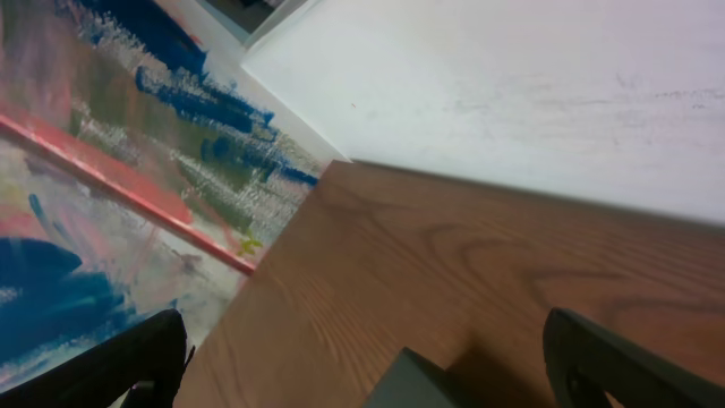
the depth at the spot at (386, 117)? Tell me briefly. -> Estimated at 65.8 cm.
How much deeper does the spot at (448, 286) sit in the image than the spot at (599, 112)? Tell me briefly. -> by 17.8 cm
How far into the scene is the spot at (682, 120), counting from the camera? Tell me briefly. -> 29.4 cm or so.
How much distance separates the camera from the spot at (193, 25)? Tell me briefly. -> Roughly 87.4 cm.
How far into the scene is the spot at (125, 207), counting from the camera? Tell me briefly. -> 88.1 cm.
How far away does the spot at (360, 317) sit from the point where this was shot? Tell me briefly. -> 60.9 cm from the camera.
